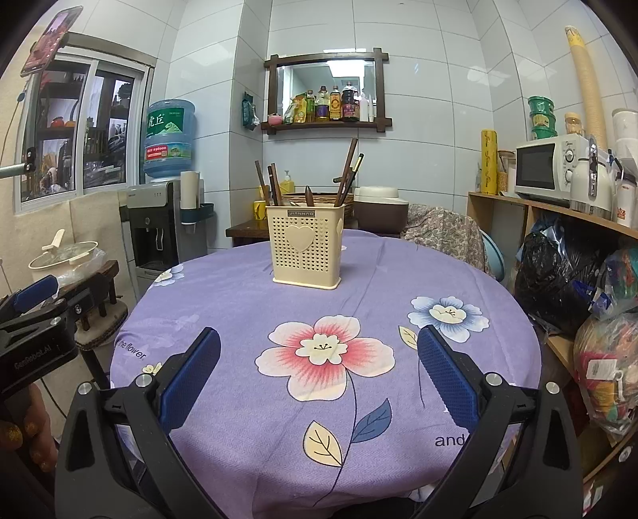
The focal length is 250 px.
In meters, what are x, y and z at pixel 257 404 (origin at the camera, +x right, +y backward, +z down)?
(-0.060, -0.203, 0.143)

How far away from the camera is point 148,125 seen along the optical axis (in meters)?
0.821

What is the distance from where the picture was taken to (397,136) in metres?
1.247

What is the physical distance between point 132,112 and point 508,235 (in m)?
2.152

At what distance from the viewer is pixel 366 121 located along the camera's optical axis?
1.184m

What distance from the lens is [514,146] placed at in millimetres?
901

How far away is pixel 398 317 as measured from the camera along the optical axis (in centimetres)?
35.9

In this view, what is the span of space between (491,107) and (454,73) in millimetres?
316

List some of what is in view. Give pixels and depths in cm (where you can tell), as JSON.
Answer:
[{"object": "cream perforated utensil holder", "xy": [305, 248], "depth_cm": 44.9}, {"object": "table", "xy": [471, 280], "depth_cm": 47.3}, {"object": "water dispenser", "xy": [160, 224]}, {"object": "microwave", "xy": [552, 166]}, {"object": "dark wall shelf", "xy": [325, 124], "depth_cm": 123.3}]

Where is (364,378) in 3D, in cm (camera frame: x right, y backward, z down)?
(4.9, -24.0, 13.1)

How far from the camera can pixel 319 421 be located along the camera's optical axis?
187 millimetres

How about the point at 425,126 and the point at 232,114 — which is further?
the point at 425,126

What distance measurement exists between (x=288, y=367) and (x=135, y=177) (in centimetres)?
130.9

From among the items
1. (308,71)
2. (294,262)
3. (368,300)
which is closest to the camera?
(368,300)

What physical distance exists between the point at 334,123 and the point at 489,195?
0.916 meters

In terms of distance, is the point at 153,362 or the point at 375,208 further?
the point at 375,208

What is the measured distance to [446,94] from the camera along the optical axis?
1094mm

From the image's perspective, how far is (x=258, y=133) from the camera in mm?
1317
